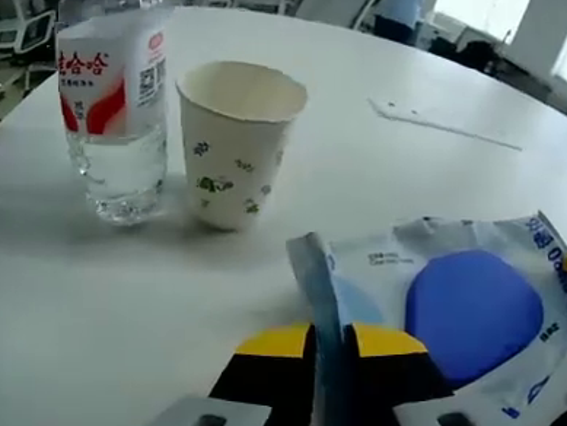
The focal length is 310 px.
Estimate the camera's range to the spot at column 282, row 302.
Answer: 15.8 cm
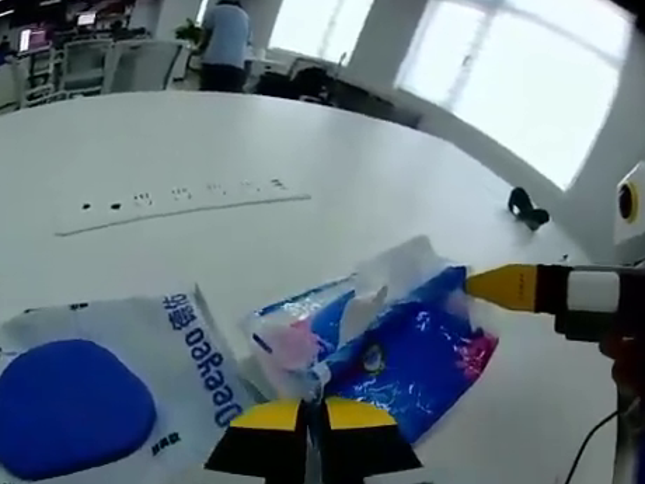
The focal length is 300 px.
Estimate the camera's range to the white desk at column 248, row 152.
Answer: 43.2 cm
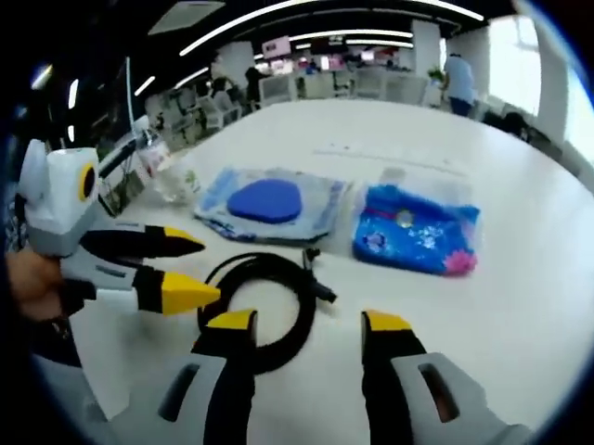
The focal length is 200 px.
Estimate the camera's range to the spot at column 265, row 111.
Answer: 74.1 cm
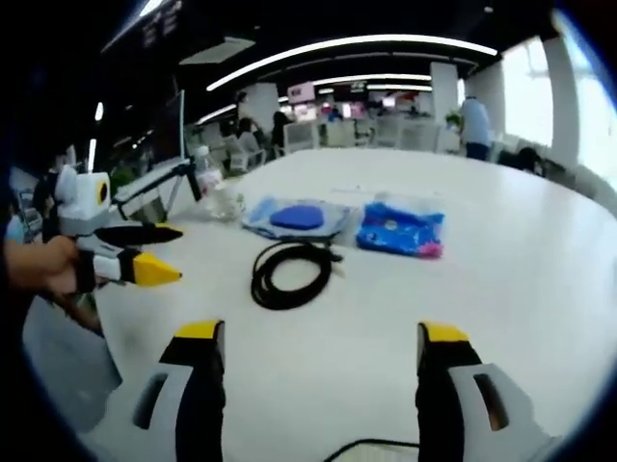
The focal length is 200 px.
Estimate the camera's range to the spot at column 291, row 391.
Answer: 13.8 cm
